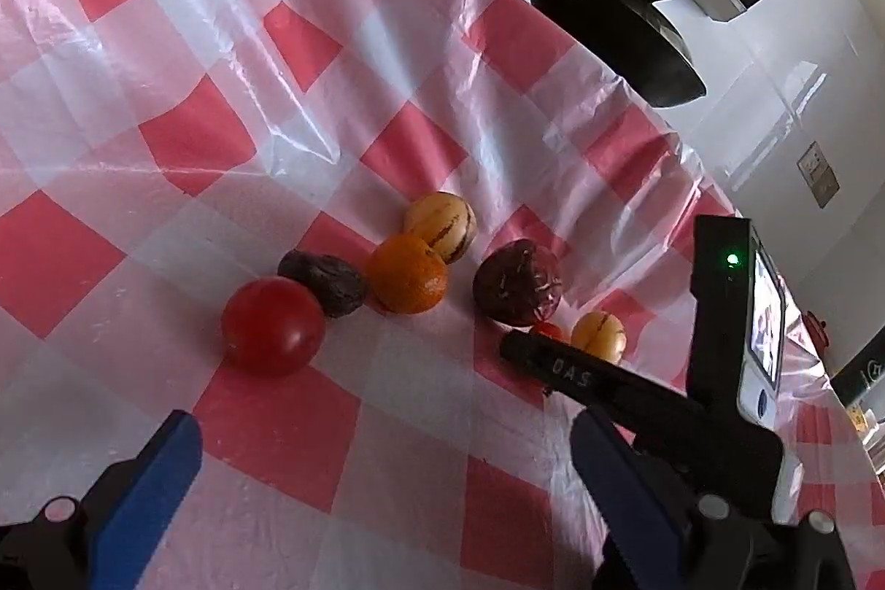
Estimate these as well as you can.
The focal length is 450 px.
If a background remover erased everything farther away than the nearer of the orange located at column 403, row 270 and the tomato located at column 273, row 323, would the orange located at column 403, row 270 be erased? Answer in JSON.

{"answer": "yes"}

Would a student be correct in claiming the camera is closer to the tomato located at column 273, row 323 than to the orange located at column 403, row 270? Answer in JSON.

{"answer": "yes"}

